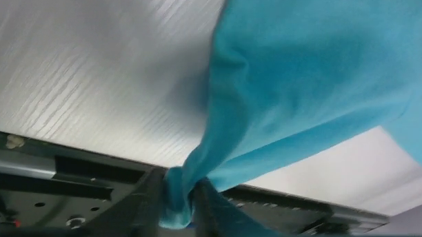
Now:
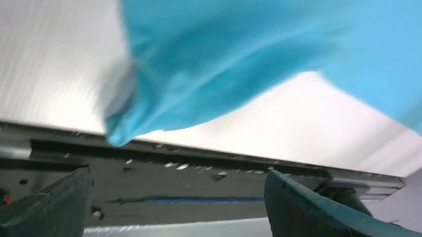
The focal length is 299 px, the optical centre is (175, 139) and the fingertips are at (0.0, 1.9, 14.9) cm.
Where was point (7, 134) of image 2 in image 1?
[29, 148]
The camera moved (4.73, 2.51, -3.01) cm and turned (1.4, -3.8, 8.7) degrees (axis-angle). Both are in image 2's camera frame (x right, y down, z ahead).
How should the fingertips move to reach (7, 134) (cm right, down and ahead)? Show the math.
Match in image 1: (29, 148)
Lens distortion: small
Without the rotation = (29, 148) rotated by (-1.4, 3.8, -8.7) degrees = (56, 175)
Parallax in x = 56 - 7 = 49 px
Pixels from centre = 56 - 175 = -119 px
Depth = (focal length * move right - pixels from centre * move ahead) / parallax = (299 * 4.73 - (-119) * (-3.01)) / 49 = (1414.27 - 358.19) / 49 = 1056.08 / 49 = 21.6 cm
Right of the camera: about -12.3 cm
Down from the camera: about -0.3 cm
Offset = (right, down, depth) - fingertips = (-12.3, -0.3, 21.6) - (0.0, 1.9, 14.9) = (-12.3, -2.2, 6.7) cm
Between the fingers? no
